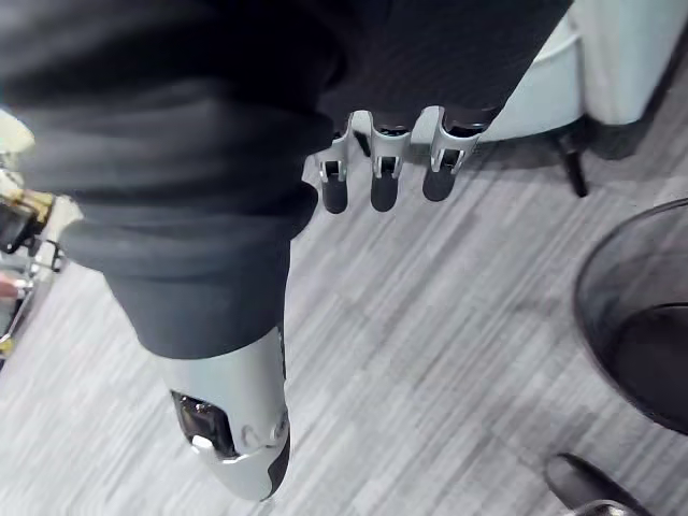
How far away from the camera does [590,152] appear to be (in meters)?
0.66

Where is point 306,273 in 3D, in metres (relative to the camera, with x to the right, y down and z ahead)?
(-0.090, 0.011, 1.050)

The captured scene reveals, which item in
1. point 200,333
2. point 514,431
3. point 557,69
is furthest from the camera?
point 514,431

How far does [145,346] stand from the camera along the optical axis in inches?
2.61

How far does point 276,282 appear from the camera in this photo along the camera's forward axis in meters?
0.07

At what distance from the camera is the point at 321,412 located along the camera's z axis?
2.587 ft

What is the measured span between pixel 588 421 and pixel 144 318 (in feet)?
2.12

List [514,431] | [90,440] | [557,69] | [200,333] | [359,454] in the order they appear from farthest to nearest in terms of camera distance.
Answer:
[90,440], [359,454], [514,431], [557,69], [200,333]

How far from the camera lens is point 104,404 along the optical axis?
5.181 feet

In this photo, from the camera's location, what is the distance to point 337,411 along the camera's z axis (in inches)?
30.15

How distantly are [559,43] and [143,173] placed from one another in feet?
1.72

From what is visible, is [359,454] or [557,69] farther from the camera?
[359,454]

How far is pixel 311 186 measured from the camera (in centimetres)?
6.3

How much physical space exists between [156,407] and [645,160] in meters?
1.64

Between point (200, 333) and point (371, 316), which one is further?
point (371, 316)

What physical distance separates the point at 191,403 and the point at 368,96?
0.239 ft

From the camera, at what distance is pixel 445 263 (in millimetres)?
750

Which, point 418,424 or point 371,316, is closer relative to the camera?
point 418,424

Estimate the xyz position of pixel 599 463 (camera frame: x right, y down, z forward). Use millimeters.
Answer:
(387, 284, 464)

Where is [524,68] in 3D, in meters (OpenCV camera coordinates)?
(0.038, -0.041, 0.065)

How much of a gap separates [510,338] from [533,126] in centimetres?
36.7

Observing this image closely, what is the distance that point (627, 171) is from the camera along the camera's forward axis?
600mm

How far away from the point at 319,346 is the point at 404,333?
254mm
